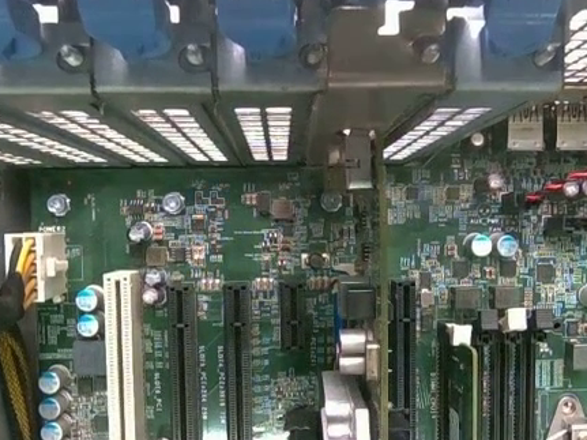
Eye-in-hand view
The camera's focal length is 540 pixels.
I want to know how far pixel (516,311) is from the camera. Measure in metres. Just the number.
0.186
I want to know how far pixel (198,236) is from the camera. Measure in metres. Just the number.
0.201
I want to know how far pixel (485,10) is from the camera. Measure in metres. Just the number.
0.085
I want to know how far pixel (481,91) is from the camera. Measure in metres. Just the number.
0.098
